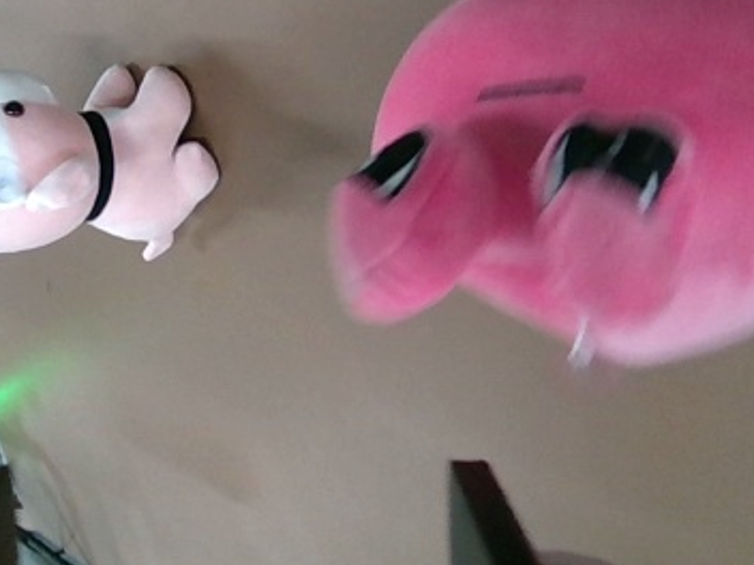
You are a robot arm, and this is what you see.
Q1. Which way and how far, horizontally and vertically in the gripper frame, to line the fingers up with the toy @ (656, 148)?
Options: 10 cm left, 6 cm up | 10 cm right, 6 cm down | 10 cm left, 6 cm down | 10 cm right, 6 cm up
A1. 10 cm right, 6 cm up

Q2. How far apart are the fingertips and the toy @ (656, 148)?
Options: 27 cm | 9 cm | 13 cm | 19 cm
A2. 13 cm

